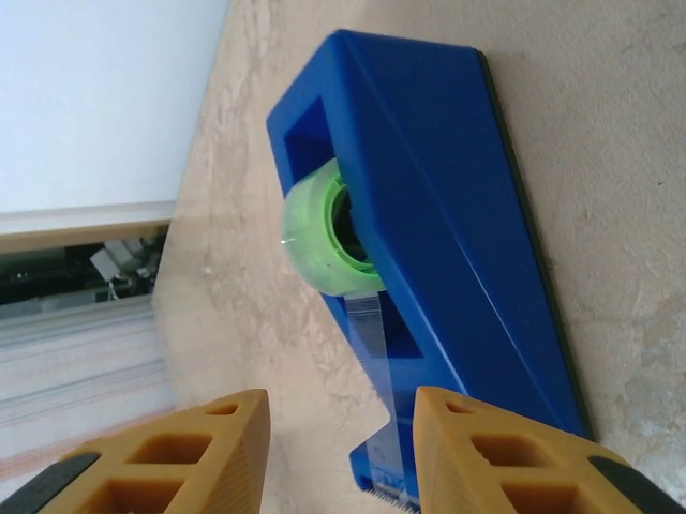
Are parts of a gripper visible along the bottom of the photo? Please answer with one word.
Yes
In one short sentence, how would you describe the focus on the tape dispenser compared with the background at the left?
The dispenser is fairly clear, whereas the background at the left is softer.
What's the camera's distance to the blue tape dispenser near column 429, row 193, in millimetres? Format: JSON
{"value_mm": 126}
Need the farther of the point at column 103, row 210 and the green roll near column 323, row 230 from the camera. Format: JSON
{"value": "point at column 103, row 210"}
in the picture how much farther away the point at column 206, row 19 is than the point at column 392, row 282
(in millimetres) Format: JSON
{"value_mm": 310}
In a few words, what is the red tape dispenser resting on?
The dispenser is blue; a beige surface.
